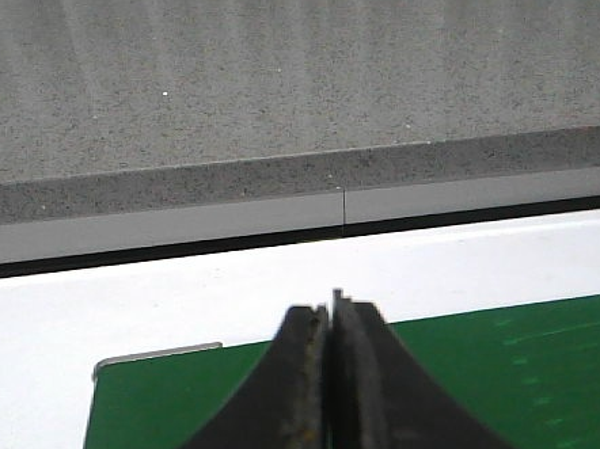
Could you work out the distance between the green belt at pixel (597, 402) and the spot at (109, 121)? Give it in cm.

48.3

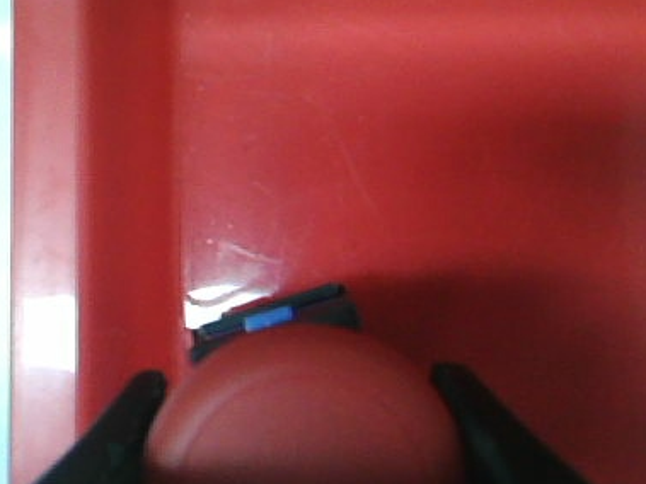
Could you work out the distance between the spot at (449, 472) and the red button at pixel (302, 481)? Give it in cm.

1.7

